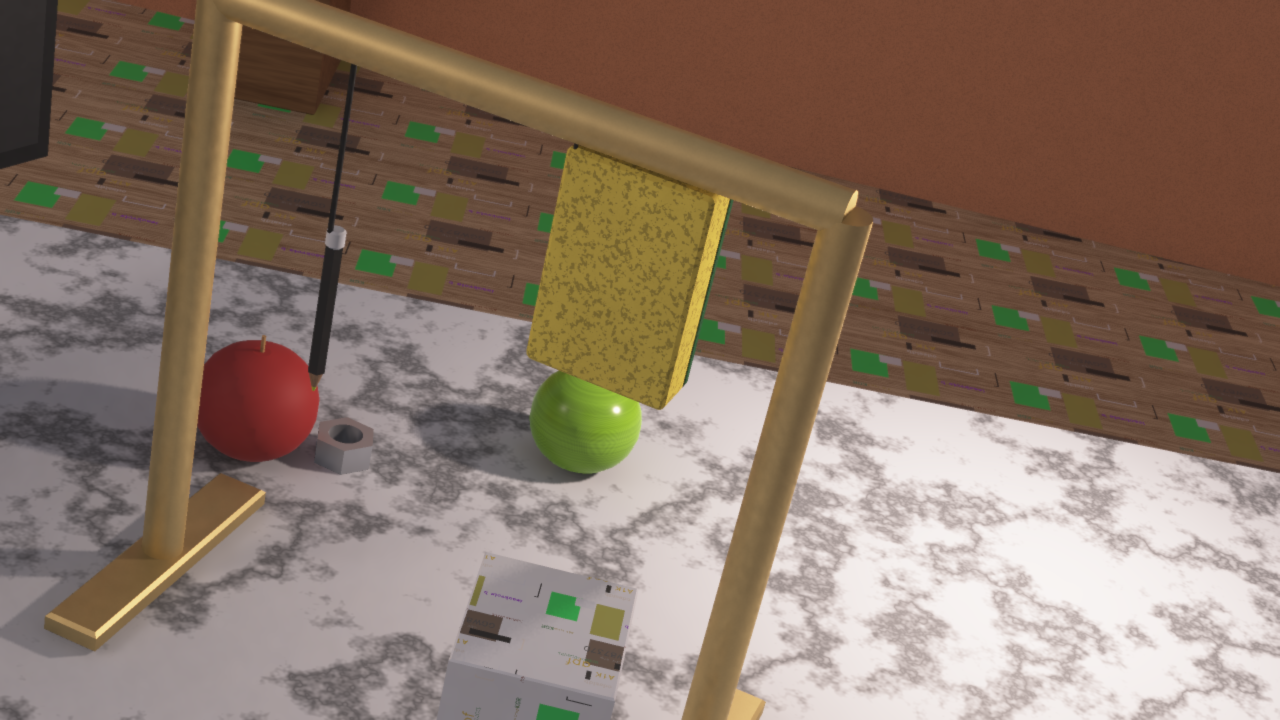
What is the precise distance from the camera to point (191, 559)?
1.054 m

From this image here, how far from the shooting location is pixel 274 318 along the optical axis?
1302 millimetres

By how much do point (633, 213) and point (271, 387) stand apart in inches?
13.26

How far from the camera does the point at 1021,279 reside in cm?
347.4

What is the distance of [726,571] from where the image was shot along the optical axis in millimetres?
916

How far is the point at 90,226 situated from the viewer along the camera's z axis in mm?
2957

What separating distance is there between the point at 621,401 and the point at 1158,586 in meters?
0.358

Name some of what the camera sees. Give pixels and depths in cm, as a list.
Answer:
- sponge (626,277): 87.8 cm
- pencil (326,304): 94.7 cm

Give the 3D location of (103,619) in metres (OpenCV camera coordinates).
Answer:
(-0.267, 0.129, 0.991)

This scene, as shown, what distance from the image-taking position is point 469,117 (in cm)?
358.8

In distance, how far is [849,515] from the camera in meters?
1.239

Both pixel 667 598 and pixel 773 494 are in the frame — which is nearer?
pixel 773 494

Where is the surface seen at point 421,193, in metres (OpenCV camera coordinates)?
(-0.360, -0.274, 3.281)

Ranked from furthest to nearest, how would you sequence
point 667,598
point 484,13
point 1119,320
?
point 484,13 → point 1119,320 → point 667,598

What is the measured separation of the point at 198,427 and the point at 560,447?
0.692 feet

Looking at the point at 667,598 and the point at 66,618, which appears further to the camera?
the point at 667,598

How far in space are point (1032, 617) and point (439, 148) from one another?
2.394 metres

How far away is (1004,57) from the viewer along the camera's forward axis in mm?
3545
